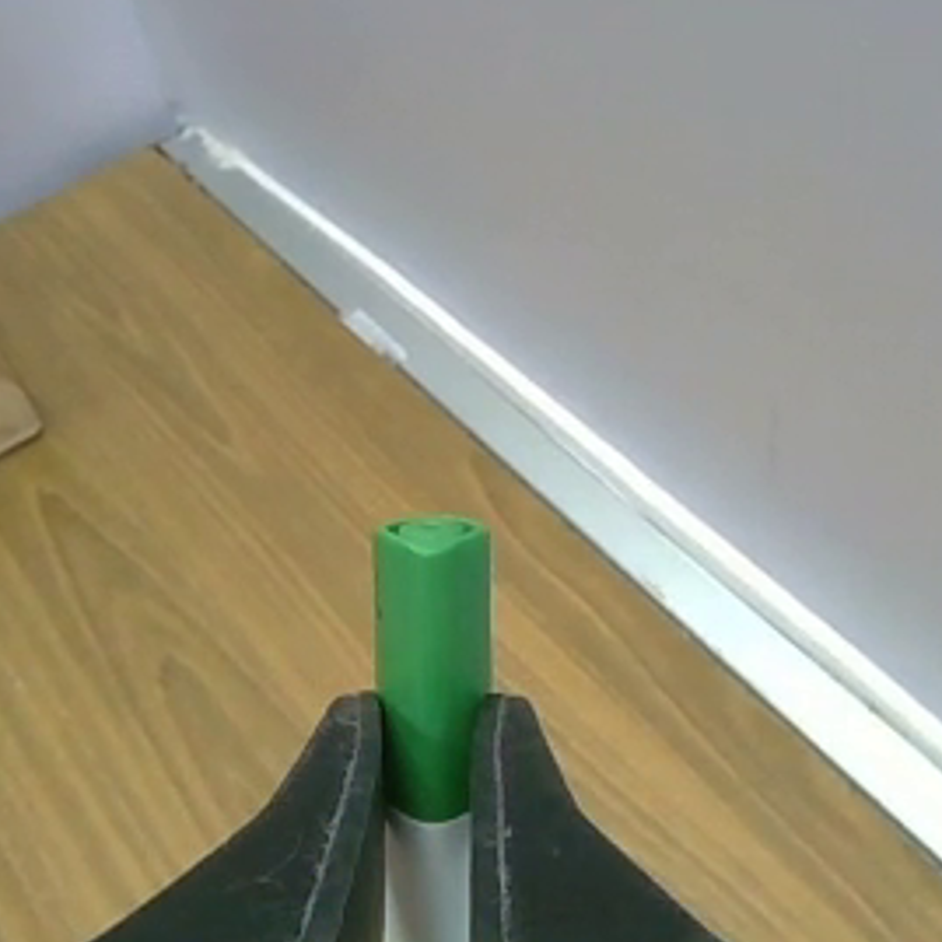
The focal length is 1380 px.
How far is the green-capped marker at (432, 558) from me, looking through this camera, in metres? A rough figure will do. 0.13 m or so.
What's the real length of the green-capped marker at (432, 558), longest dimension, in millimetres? About 30 mm.
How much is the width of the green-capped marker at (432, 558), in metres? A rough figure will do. My estimate is 0.01 m.
